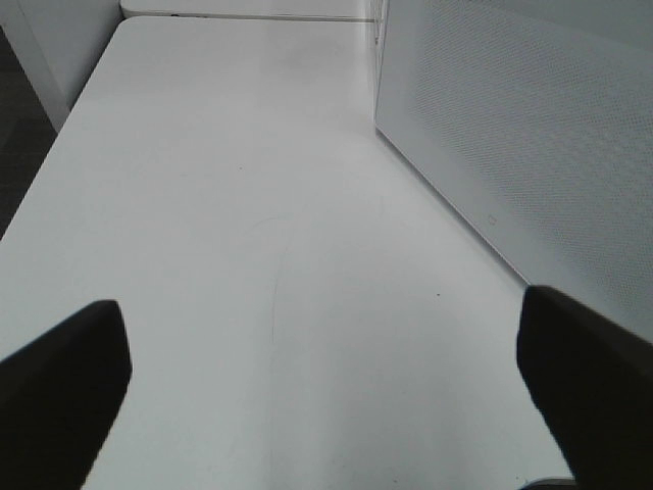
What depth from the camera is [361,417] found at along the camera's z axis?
35.3 cm

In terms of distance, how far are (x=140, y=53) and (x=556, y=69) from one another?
514 mm

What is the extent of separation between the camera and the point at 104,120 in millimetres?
557

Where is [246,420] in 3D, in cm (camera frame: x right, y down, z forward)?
(-5.4, 13.6, 35.0)

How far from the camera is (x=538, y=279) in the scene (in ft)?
1.321

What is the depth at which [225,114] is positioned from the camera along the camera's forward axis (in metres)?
0.566

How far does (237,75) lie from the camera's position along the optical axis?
0.615m

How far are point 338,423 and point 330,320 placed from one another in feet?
0.261

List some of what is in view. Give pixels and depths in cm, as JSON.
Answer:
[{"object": "dotted white panel", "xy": [531, 134], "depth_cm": 35.1}]

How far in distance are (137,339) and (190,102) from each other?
0.976 feet

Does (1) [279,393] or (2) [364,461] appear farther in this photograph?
(1) [279,393]

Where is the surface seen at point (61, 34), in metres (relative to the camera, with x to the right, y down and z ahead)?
(-0.291, -0.209, 0.563)

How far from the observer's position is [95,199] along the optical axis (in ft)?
1.579

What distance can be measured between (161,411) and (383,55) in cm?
35.7

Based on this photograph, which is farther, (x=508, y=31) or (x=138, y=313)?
(x=138, y=313)

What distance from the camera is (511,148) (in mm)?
372

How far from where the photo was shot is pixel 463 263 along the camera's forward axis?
438 millimetres

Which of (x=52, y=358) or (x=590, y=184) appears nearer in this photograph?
(x=52, y=358)
